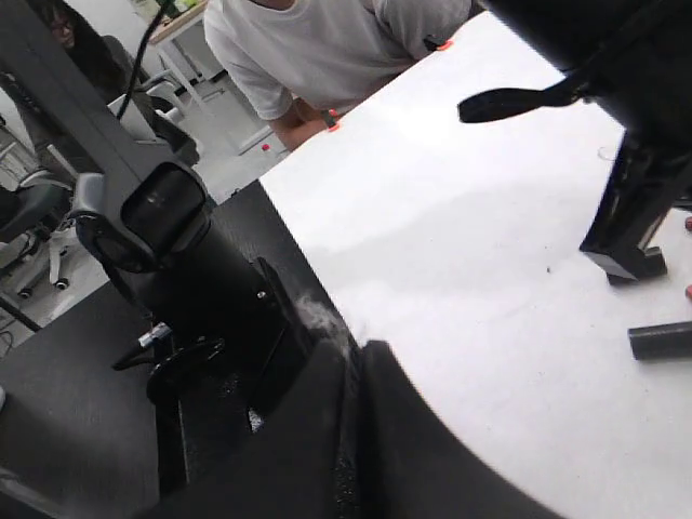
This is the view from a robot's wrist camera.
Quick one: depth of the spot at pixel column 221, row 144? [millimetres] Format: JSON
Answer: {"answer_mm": 3317}
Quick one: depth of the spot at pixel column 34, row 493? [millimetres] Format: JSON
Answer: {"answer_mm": 504}
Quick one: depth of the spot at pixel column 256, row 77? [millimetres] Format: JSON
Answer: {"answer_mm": 1028}
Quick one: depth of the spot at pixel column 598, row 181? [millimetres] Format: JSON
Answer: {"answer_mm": 409}
